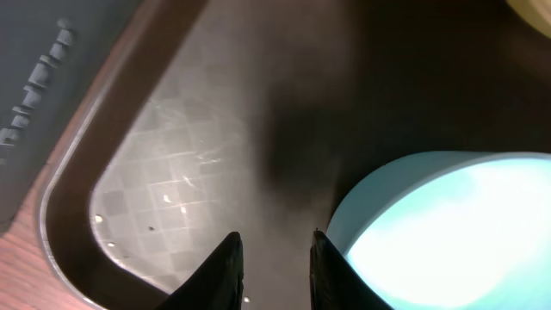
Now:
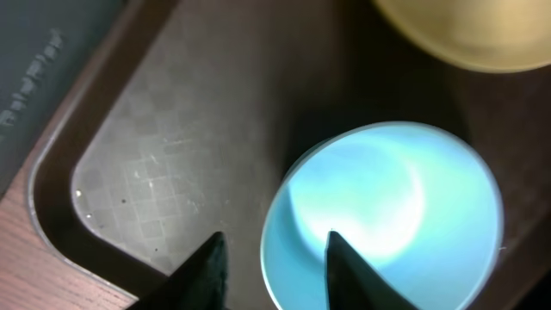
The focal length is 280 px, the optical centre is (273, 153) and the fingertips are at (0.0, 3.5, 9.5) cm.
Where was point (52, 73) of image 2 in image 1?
[62, 74]
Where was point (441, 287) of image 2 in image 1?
out of view
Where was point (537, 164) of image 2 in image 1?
out of view
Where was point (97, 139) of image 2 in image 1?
[120, 156]
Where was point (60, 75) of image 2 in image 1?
[73, 77]
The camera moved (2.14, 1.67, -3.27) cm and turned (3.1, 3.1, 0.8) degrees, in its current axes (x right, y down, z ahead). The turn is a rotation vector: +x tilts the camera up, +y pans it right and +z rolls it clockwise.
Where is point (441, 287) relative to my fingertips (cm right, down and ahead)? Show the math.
Match in image 1: out of view, so can't triangulate
Depth: about 13.6 cm
Right of the camera: about 8.3 cm
Down from the camera: about 6.6 cm
From the fingertips = (right, down, depth) - fingertips = (8.3, 6.6, 13.6) - (0.0, 3.5, 9.5) = (8.3, 3.1, 4.1) cm
Between the fingers? no
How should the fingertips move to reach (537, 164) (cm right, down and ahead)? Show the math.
Match in image 1: out of view, so can't triangulate
Depth: about 18.3 cm
Right of the camera: about 17.5 cm
Down from the camera: about 0.7 cm
From the fingertips = (right, down, depth) - fingertips = (17.5, 0.7, 18.3) - (0.0, 3.5, 9.5) = (17.5, -2.8, 8.8) cm
Between the fingers? no
